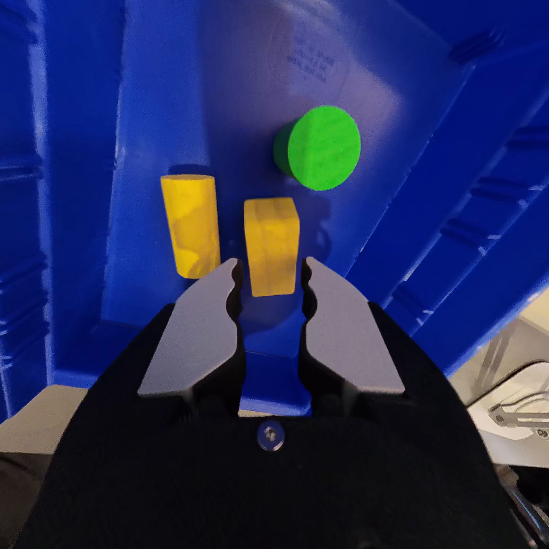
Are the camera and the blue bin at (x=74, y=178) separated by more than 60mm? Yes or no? yes
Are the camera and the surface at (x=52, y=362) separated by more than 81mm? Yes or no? yes
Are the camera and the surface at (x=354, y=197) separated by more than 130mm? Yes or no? yes
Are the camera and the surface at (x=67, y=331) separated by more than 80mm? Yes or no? yes
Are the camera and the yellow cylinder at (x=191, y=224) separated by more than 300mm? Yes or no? no
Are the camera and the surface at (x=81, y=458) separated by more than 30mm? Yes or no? yes
